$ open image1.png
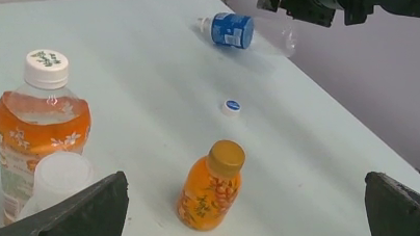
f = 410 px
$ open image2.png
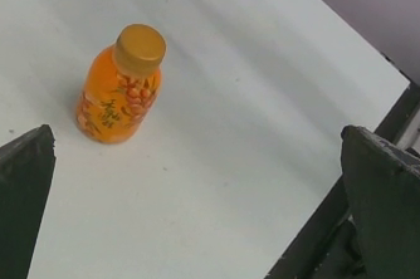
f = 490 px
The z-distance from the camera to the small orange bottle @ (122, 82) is four hundred three millimetres.
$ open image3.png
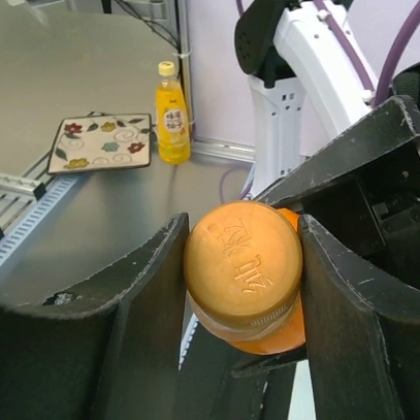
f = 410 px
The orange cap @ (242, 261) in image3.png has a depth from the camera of one hundred twenty-one millimetres.
